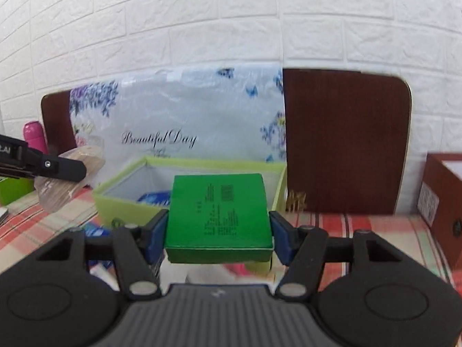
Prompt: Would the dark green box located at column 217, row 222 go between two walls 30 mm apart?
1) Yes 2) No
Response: 2

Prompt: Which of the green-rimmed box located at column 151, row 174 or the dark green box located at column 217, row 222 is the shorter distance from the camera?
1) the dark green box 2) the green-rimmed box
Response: 1

